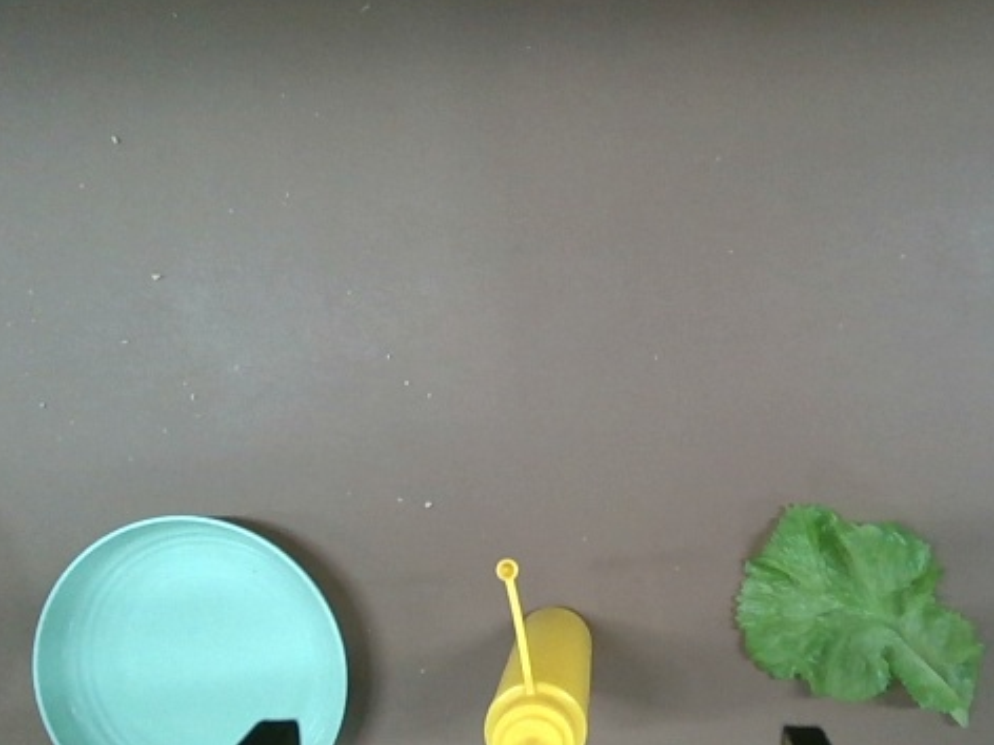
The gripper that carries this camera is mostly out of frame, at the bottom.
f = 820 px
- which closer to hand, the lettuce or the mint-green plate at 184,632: lettuce
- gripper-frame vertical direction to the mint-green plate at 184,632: down
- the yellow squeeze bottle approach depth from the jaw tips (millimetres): 195
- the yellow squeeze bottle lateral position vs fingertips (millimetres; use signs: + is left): +16
